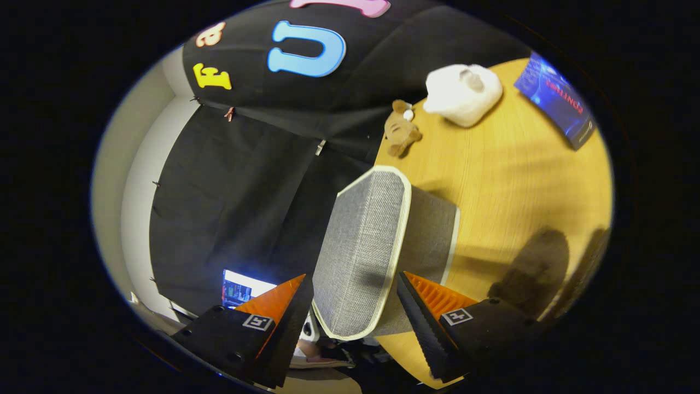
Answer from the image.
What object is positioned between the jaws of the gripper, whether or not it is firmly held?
A grey fabric box with pale edging
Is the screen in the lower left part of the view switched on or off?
The screen is switched on.
Estimate how far from the lens the lit screen seen at [240, 289] is. Roughly is fine.
824 millimetres.
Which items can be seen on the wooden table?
Grey fabric box, brown plush toy, white object, blue box
Find the depth of the grey fabric storage box seen at [432, 230]. Roughly is fine.
243 millimetres.
Estimate how far from the lens the brown teddy bear seen at [401, 132] is. Roughly is fine.
474 millimetres.
Camera distance of the point at [353, 157]? Roughly is fine.
1050 millimetres.
